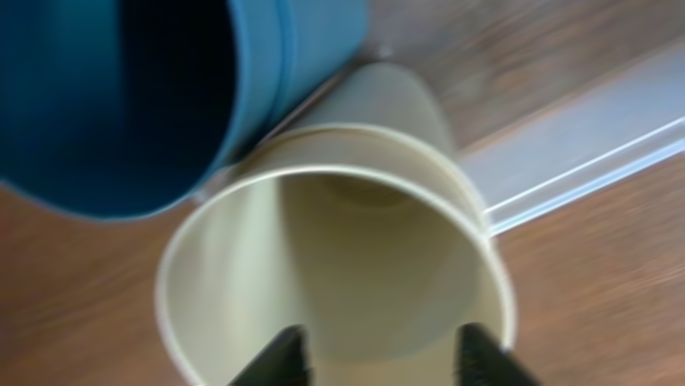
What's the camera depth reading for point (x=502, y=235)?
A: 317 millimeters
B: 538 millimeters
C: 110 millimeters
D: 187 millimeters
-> A: 317 millimeters
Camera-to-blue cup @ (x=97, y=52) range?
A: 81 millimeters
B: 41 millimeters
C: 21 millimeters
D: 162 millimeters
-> D: 162 millimeters
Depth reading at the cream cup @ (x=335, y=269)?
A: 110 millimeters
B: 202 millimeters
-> B: 202 millimeters
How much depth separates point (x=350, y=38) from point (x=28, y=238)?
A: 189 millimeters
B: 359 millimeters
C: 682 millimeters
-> A: 189 millimeters
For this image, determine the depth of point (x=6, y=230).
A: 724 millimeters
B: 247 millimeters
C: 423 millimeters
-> C: 423 millimeters
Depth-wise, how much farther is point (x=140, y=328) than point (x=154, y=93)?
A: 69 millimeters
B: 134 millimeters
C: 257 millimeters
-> C: 257 millimeters
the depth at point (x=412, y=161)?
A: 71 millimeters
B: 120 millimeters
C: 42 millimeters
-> B: 120 millimeters
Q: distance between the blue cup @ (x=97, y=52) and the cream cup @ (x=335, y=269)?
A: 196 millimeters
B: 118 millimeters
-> B: 118 millimeters
